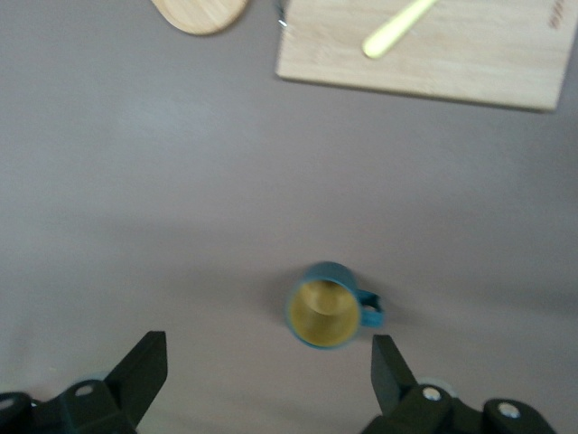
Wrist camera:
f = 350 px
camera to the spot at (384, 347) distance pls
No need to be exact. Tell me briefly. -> Maybe 14 centimeters.
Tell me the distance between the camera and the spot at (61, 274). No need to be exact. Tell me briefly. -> Estimated at 54 centimeters.
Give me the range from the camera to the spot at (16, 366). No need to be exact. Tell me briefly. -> Depth: 57 centimeters.
